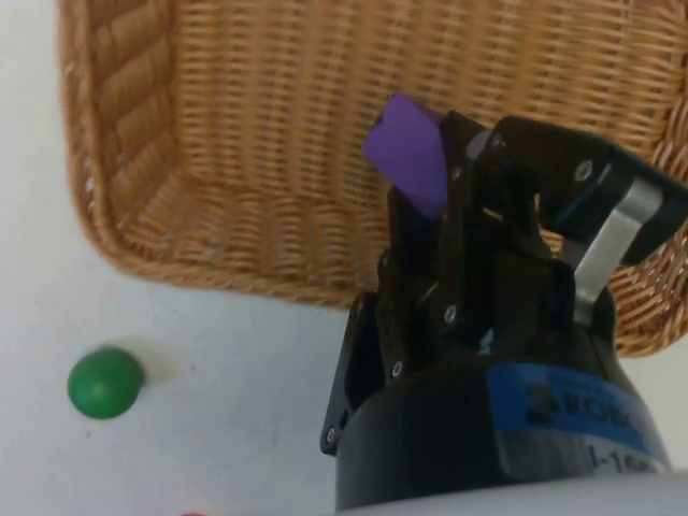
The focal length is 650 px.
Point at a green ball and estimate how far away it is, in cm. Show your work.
Pixel: (105, 381)
Endpoints: (81, 359), (129, 406)
Apparent size = √((129 − 81)² + (406 − 359)²) = 67 px
Actual size ≈ 4.2 cm
Depth = focal length × actual size ÷ apparent size = 650 × 4.2 ÷ 67 = 40.7 cm
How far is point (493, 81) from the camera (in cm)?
30.2
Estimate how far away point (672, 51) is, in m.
0.289
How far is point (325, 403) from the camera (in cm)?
44.3
